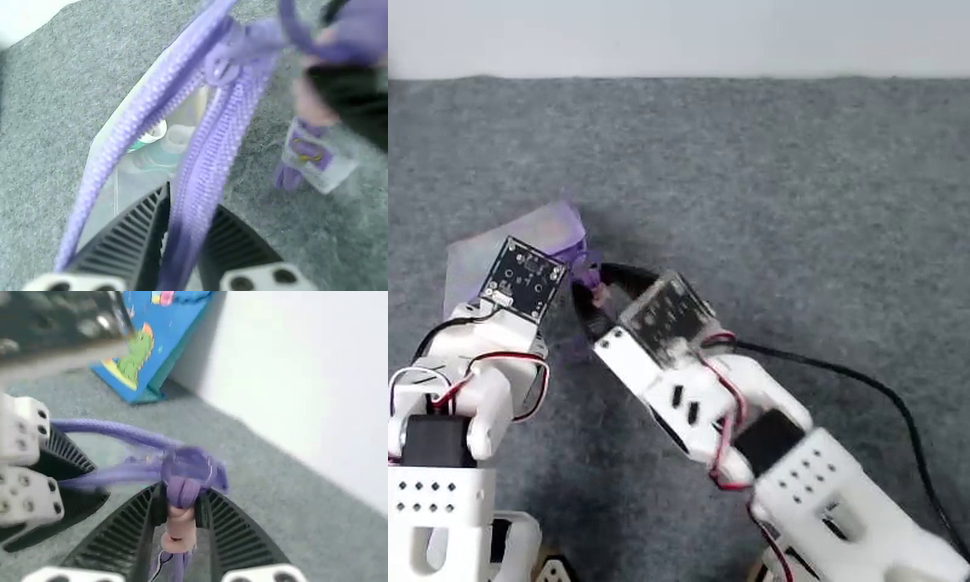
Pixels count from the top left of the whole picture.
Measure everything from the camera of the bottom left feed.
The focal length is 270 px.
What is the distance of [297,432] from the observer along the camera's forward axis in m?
0.458

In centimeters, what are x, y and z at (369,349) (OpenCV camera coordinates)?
(23.1, -11.4, 35.8)

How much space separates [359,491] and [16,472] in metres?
0.453

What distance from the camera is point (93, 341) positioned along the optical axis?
0.213 feet

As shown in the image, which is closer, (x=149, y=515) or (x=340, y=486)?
(x=149, y=515)

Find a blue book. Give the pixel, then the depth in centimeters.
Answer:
[151, 345], 49.2 centimeters

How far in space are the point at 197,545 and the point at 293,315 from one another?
0.348 m

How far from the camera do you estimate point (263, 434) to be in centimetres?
50.2

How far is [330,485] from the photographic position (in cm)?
42.9

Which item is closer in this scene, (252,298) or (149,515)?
(149,515)

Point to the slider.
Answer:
[188, 465]

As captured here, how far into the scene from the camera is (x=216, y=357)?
1.707 ft

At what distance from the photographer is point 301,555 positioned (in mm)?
314

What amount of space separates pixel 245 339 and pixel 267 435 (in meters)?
0.172

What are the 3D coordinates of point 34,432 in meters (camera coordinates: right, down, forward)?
(-0.070, -0.002, 0.123)

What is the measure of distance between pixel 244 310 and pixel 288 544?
0.362m

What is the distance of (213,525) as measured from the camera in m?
0.099

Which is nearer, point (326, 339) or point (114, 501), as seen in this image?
point (114, 501)

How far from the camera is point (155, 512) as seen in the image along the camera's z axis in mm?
109
